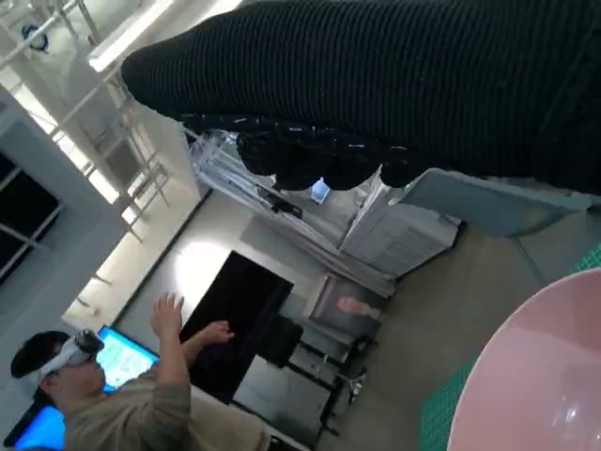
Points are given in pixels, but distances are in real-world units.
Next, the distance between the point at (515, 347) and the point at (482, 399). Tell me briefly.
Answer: Around 0.050 m.
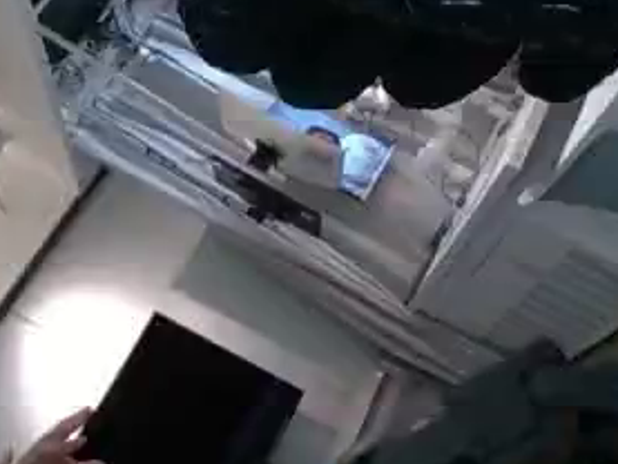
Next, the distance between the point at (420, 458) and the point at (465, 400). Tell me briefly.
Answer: Around 0.020 m.
